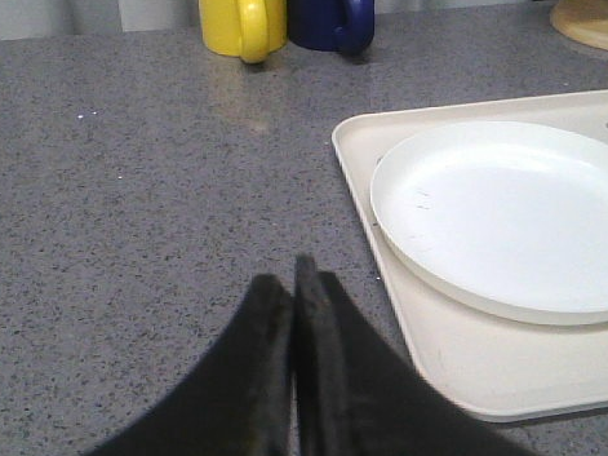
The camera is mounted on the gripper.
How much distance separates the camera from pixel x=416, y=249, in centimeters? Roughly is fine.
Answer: Approximately 38 centimeters
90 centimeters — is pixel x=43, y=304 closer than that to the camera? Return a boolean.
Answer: True
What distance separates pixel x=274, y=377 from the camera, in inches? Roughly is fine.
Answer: Approximately 3 inches
